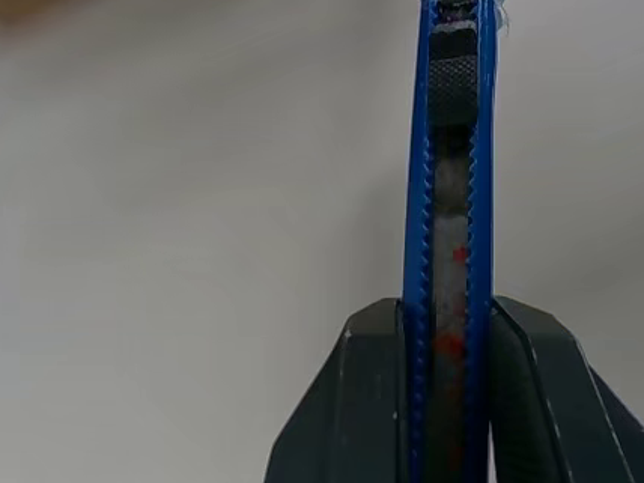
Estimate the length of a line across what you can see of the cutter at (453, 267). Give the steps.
True size ≈ 1.4 cm
Opposite edges: (403, 266), (491, 269)
Size in pixels = √((491 - 403)² + (269 - 266)²) = 88 px
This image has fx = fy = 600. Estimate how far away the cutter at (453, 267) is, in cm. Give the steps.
Distance from the camera = focal length · true size / size in pixels = 600 · 1.4 / 88 = 9.5 cm
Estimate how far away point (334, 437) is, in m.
0.064
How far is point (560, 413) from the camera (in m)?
0.066
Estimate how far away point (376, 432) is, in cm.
6.4
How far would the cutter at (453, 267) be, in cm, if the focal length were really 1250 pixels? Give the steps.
Distance from the camera = focal length · true size / size in pixels = 1250 · 1.4 / 88 = 19.9 cm
